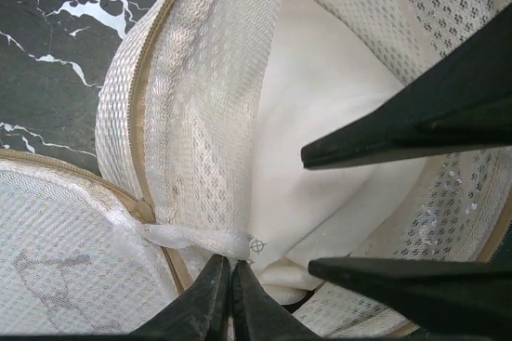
Where does the laundry bag at pixel column 30, row 247 sit laterally compared with the fingertips?
A. left: 9.0 centimeters B. right: 9.0 centimeters
Answer: A.
Please estimate how far the laundry bag at pixel column 30, row 247 lies ahead of the gripper tips along its pointing axis.
A. 4.3 centimeters B. 1.1 centimeters C. 2.1 centimeters
Answer: C.
